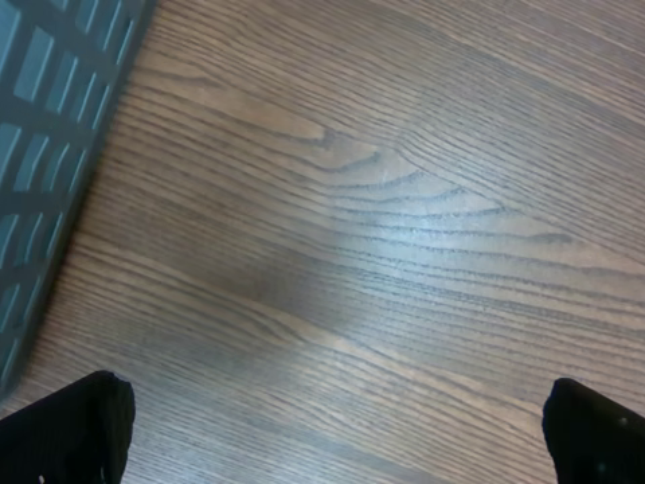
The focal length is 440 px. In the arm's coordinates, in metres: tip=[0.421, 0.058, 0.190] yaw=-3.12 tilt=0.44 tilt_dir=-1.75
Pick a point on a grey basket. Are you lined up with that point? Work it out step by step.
Grey basket: at (18, 62)
Where the gripper would land: (306, 285)
Gap right in the image ≈ -0.103 m
Gap up in the image ≈ 0.094 m
Image right, in the arm's axes = (cos(yaw), sin(yaw)) = (cos(-3.12), sin(-3.12)) = (-1.000, -0.022)
Image up, in the arm's axes = (-sin(yaw), cos(yaw)) = (0.022, -1.000)
Move = gap right × image right + gap up × image up = -0.103 × (-1.000, -0.022) + 0.094 × (0.022, -1.000) = (0.105, -0.092) m
New position = tip + move = (0.421, 0.058) + (0.105, -0.092) = (0.526, -0.034) m
Length of the move = √(0.105² + (-0.092)²) = 0.140 m
Lined up (within 0.02 m)? 0.140 ≥ 0.02, so no
